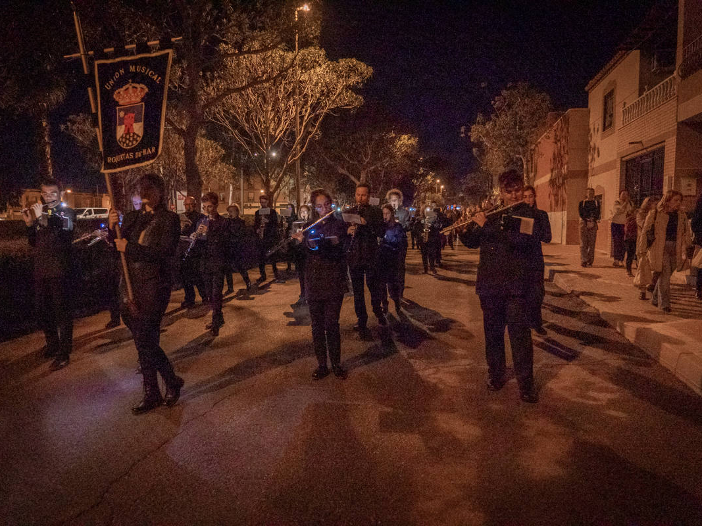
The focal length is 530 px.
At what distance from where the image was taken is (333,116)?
34419 millimetres

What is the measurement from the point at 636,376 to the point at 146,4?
13382mm

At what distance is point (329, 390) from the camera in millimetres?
4879

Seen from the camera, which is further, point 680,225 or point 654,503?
point 680,225

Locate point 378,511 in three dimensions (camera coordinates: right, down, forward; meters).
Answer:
(0.15, 1.36, 2.93)

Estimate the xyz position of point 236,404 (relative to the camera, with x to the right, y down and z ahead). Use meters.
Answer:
(-0.98, 1.22, 4.55)

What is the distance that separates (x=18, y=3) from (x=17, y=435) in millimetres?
10510

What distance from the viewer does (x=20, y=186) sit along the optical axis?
28420 millimetres

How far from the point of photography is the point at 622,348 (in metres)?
6.39

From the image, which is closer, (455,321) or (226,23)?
(455,321)

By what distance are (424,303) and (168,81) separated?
6.06 metres

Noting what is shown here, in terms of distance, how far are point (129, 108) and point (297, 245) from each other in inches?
85.8

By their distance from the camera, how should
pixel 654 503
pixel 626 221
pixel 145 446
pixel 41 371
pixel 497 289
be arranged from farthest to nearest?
pixel 626 221 > pixel 41 371 > pixel 497 289 > pixel 145 446 > pixel 654 503

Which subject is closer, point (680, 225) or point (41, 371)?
point (41, 371)

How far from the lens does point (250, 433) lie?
155 inches

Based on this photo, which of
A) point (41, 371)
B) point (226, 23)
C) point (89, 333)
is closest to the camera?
point (41, 371)

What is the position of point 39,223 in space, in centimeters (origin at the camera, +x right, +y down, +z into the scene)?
(-342, -44, 574)

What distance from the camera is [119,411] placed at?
4431 mm

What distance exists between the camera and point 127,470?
341 centimetres

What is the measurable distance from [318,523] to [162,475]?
1.14 m

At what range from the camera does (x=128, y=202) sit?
100 ft

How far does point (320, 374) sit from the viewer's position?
5.20 m

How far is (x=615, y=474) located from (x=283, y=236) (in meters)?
13.8
